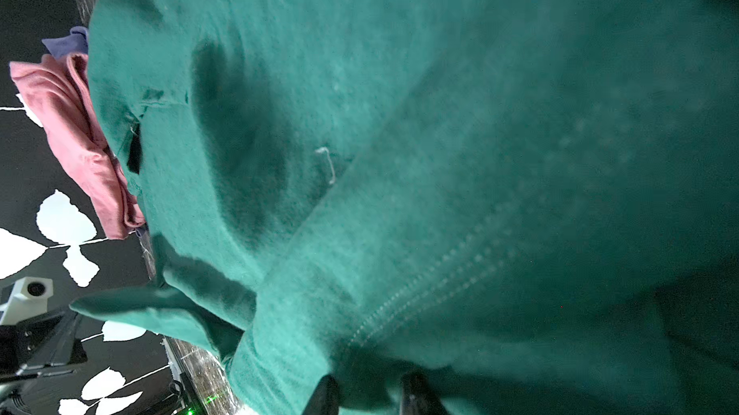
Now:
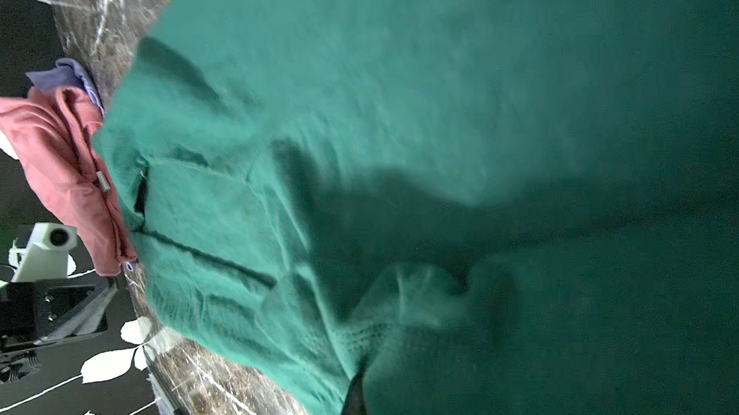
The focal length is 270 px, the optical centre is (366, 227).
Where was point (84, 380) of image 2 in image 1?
[105, 338]
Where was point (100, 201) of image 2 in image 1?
[109, 167]
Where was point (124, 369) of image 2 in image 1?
[141, 332]
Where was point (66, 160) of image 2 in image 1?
[77, 125]
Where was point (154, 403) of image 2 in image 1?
[168, 366]
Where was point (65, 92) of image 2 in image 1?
[75, 58]
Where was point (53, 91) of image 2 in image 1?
[64, 58]
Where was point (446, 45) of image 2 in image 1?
out of view
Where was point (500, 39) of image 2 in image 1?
out of view
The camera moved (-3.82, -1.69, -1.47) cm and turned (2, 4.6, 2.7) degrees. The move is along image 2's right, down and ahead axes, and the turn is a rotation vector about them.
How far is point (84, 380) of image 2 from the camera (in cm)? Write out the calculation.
Match in image 1: (105, 338)
Lens distortion: small, but non-square pixels can throw off triangulation
Depth: about 62.3 cm
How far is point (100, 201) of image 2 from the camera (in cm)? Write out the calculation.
Match in image 1: (109, 167)
Lens distortion: small
Corrected for the turn = (109, 167) rotated by (-2, -4.6, -2.7) degrees = (64, 186)
Disparity in x = 64 - 100 = -36 px
Pixels from centre = 64 - 366 = -302 px
Depth = (focal length * move right - pixels from centre * move ahead) / disparity = (270 * (-3.82) - (-302) * (-1.47)) / (-36) = (-1031.4 - 443.94) / (-36) = -1475.34 / (-36) = 41.0 cm
